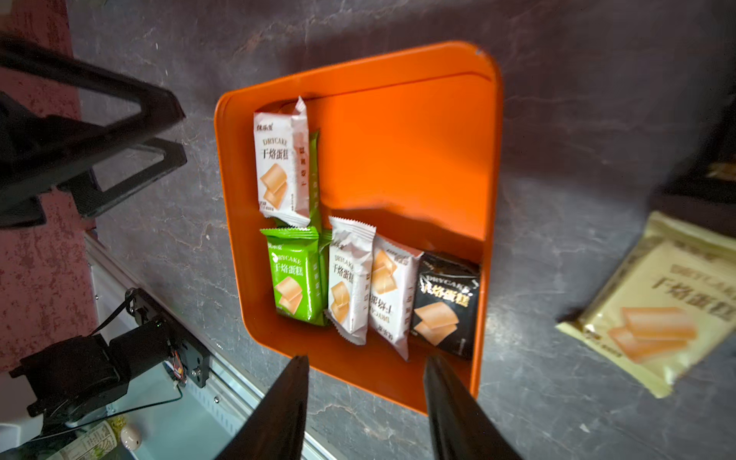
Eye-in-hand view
If the items were listed from top to bottom as they appear in the image, would the white packet @ (x=280, y=131) come before the bright green packet @ (x=292, y=243)?
yes
Imagine a barrier running down the left edge of the frame. Which would be nearer to it sideways, the bright green packet @ (x=292, y=243) or the black cookie packet @ (x=448, y=276)?
the bright green packet
Reading the picture like a line of English text, which of the black cookie packet @ (x=448, y=276) or the bright green packet @ (x=292, y=243) would you reach last?
the black cookie packet
Using top-left origin pixel coordinates, which of the white packet @ (x=280, y=131) or the bright green packet @ (x=292, y=243) has the maximum vertical coordinate?
the bright green packet
